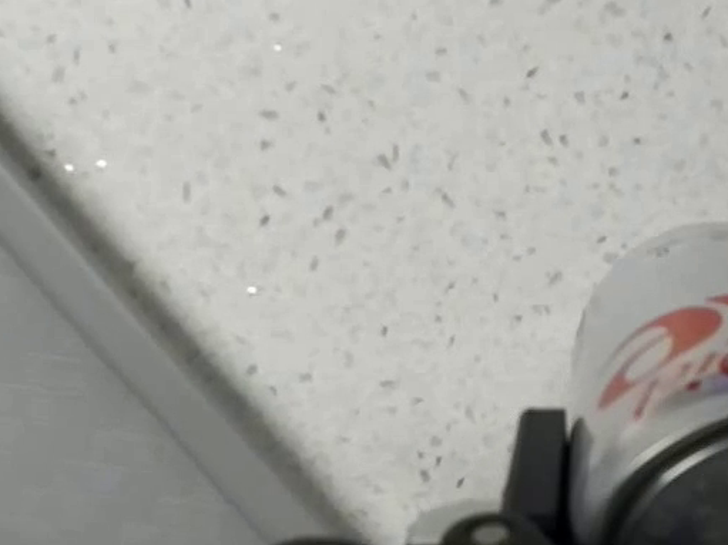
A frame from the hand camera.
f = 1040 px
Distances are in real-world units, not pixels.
(1) Kindly provide the distance between the spot at pixel (150, 390) and the spot at pixel (341, 461).
Solution: 4.6 cm.
(2) Less than 10 cm between the lens and the spot at pixel (549, 332)? (yes/no)
Solution: No.
(3) Along the viewing direction, how far away is the spot at pixel (150, 390)?
Solution: 24.5 cm.
(4) In this photo, does the spot at pixel (302, 178) lie less than 50 cm from the point the shot was taken from? (yes/no)
Solution: Yes.
(5) Find the depth of the spot at pixel (449, 389).
Solution: 24.3 cm.
